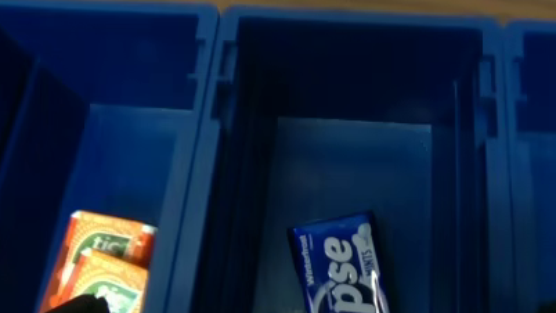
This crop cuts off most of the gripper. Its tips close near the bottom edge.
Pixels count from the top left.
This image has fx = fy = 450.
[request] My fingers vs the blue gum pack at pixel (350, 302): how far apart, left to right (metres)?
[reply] Right: 0.009 meters
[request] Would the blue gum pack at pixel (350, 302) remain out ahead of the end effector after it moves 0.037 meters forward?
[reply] Yes
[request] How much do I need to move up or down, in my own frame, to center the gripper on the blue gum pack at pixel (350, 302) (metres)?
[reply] Down: 0.060 meters
